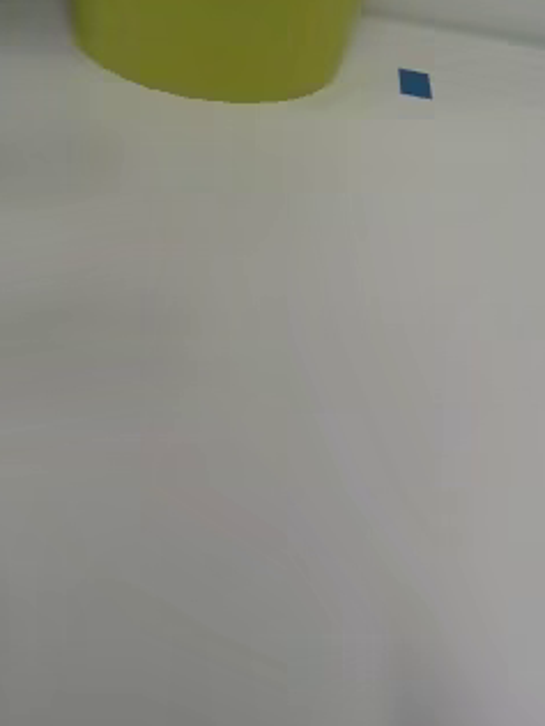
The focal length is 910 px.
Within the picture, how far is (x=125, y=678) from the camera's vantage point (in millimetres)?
223

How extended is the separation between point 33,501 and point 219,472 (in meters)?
0.057

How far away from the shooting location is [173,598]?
24.3cm

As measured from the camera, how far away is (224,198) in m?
0.401

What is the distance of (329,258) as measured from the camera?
1.246 ft

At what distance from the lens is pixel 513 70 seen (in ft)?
1.906

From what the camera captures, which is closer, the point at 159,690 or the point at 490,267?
the point at 159,690

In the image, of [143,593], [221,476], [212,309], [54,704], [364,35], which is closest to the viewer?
[54,704]

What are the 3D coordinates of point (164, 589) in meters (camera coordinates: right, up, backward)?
(-0.029, -0.061, -0.244)

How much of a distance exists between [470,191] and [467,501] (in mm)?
206

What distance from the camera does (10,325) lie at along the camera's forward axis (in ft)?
1.027

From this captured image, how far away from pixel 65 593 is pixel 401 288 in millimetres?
195

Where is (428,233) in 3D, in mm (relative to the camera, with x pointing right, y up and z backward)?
(70, 59, -408)

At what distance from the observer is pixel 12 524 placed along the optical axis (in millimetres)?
251

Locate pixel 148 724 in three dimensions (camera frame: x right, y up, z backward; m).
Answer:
(-0.030, -0.086, -0.216)

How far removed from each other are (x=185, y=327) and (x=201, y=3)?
0.644ft

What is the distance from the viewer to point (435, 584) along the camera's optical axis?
26.2cm

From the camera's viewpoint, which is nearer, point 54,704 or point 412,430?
point 54,704

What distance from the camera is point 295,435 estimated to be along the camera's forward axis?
0.297m

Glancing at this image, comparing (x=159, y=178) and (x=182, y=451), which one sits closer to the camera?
(x=182, y=451)

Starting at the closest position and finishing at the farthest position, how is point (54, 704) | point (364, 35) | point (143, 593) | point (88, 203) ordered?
1. point (54, 704)
2. point (143, 593)
3. point (88, 203)
4. point (364, 35)

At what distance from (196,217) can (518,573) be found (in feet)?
0.655

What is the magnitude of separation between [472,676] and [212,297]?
0.551 ft
